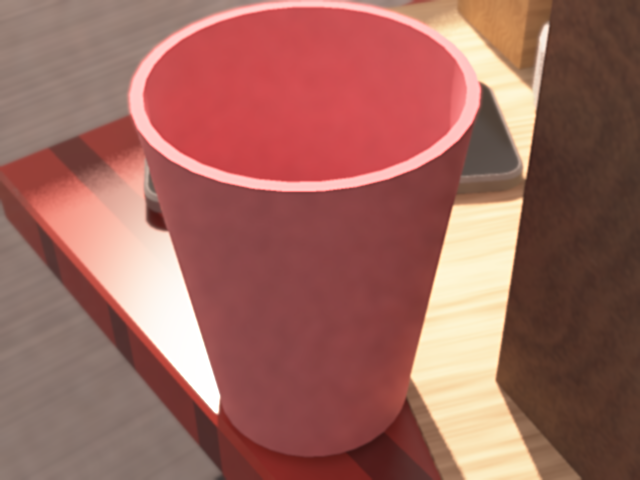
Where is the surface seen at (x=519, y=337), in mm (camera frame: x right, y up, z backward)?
(57, -28, -288)

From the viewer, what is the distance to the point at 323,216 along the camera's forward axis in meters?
0.216

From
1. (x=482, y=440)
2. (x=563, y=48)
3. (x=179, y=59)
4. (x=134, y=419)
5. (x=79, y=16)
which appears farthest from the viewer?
(x=134, y=419)

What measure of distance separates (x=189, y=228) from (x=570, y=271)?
96 mm

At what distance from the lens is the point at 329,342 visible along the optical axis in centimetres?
25.0

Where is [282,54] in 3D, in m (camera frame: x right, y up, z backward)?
(-0.010, 0.051, -0.277)

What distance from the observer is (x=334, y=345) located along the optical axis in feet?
0.823

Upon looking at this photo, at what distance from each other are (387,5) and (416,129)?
595mm

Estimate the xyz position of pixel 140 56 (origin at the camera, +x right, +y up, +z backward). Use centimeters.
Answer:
(-12.7, 13.0, -71.4)

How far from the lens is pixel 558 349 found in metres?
0.271

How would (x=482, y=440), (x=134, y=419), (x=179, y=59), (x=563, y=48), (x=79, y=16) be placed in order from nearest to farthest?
(x=563, y=48)
(x=179, y=59)
(x=482, y=440)
(x=79, y=16)
(x=134, y=419)

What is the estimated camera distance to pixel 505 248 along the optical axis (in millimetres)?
356

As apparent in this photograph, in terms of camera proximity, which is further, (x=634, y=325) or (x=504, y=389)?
(x=504, y=389)

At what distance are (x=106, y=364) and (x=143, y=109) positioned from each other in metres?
0.656

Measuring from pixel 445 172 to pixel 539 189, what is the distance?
3.8 centimetres

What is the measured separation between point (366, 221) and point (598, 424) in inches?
3.68

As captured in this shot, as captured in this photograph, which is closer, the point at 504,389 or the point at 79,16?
the point at 504,389

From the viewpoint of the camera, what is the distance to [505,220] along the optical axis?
368 millimetres

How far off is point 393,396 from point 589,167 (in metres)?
0.090

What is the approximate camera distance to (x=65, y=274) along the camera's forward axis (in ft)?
1.230

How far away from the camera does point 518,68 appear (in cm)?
44.5

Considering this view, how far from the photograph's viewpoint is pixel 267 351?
254 mm
